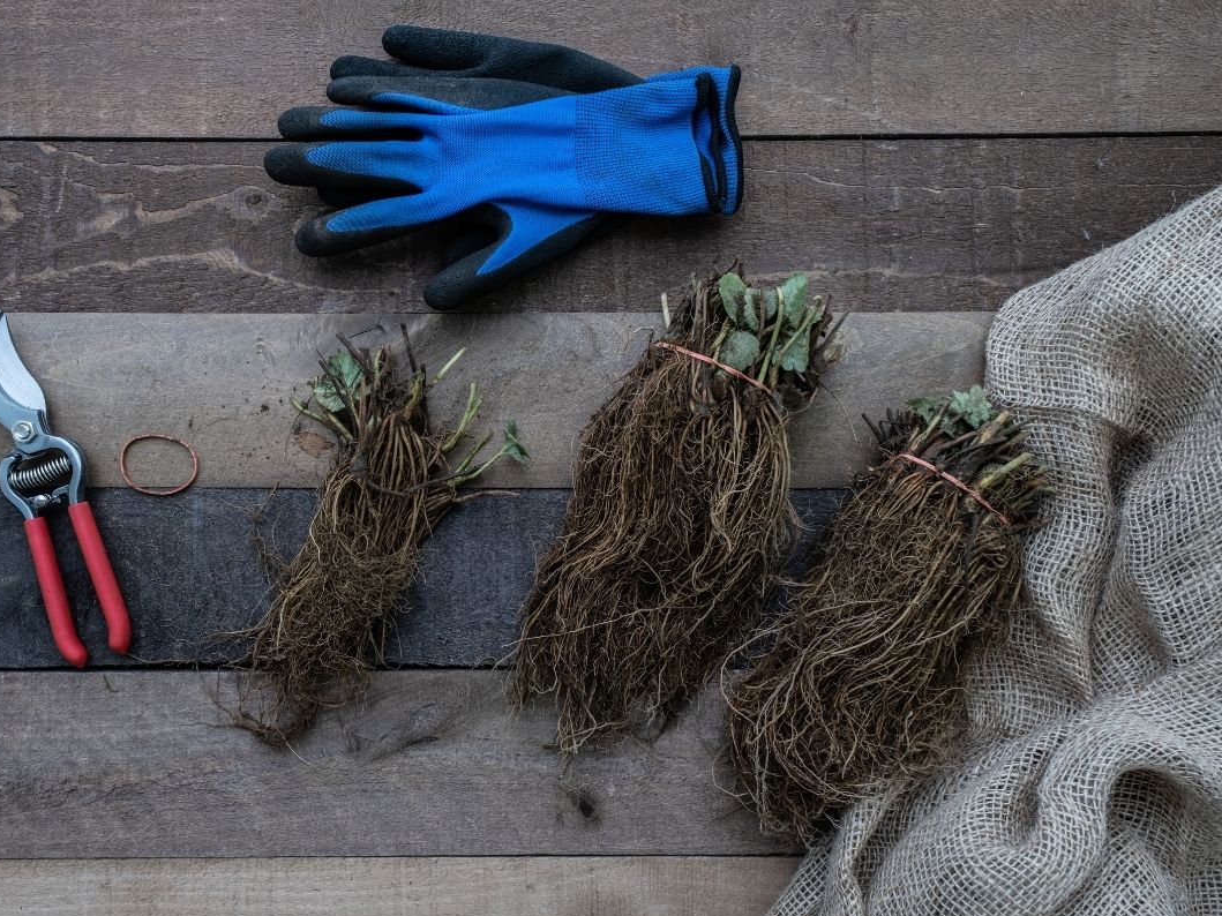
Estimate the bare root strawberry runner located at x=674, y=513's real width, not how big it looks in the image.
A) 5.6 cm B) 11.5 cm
B

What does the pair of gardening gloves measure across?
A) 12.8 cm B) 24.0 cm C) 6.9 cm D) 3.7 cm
A

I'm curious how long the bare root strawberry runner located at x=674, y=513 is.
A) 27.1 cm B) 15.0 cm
A

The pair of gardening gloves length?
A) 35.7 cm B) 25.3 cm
B

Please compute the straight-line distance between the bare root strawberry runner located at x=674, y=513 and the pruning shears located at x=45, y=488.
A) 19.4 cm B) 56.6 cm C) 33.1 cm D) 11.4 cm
C

